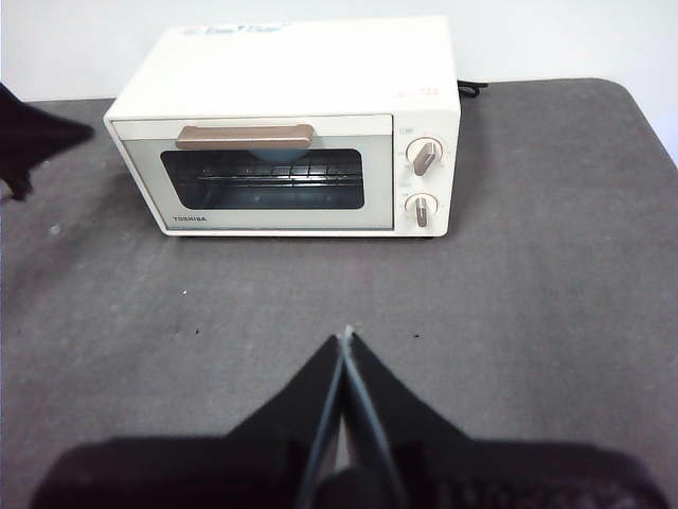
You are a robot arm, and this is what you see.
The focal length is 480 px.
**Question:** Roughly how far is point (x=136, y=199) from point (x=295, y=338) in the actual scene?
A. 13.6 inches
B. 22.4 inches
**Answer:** A

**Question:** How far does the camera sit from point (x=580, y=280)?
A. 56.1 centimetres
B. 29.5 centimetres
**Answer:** A

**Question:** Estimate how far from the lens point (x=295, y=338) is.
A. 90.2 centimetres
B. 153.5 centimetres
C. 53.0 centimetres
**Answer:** C

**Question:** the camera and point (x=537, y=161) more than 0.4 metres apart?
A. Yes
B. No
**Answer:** A

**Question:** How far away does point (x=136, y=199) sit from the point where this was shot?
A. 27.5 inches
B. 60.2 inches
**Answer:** A

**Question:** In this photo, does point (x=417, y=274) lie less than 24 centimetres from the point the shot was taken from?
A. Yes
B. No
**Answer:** B

